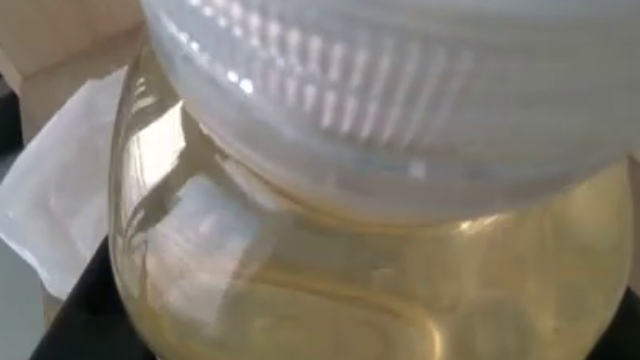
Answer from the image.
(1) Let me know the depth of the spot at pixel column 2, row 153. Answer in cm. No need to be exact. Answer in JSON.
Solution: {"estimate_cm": 195}
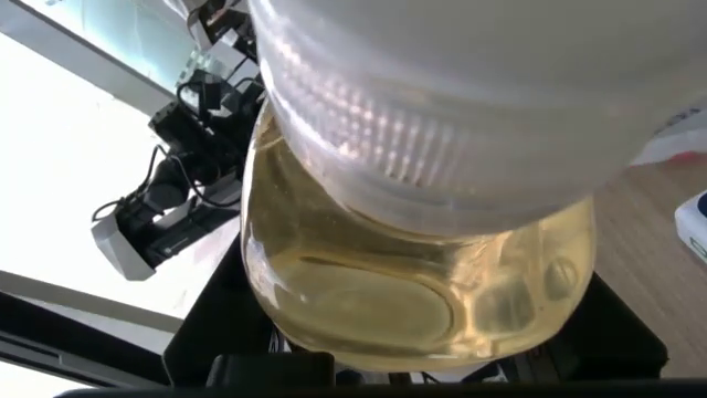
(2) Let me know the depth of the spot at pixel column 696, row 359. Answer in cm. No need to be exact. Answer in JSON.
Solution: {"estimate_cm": 27}
